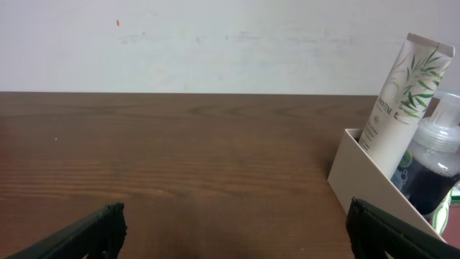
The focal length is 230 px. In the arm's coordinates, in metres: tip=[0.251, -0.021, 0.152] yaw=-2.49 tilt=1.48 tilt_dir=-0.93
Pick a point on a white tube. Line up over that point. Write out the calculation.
White tube: at (402, 93)
Where the gripper would land: below the picture
Error right in the picture ≈ 0.167 m
Error up in the picture ≈ 0.148 m
Picture right, in the arm's axes = (cos(yaw), sin(yaw)) = (cos(-2.49), sin(-2.49)) = (-0.795, -0.606)
Picture up, in the arm's axes = (-sin(yaw), cos(yaw)) = (0.606, -0.795)
Move = error right × picture right + error up × picture up = 0.167 × (-0.795, -0.606) + 0.148 × (0.606, -0.795) = (-0.043, -0.219) m
New position = tip + move = (0.251, -0.021) + (-0.043, -0.219) = (0.208, -0.240) m
Distance to move = √((-0.043)² + (-0.219)²) = 0.223 m
Already lined up (within 0.02 m)? 0.223 ≥ 0.02, so no
